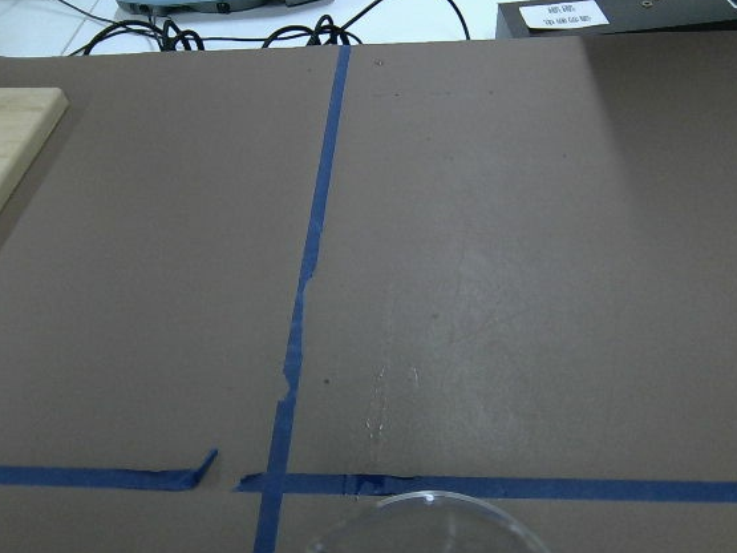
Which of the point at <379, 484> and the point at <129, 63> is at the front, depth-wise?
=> the point at <379, 484>
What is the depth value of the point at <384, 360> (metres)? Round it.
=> roughly 0.35 metres
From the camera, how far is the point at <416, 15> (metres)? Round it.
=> roughly 0.77 metres
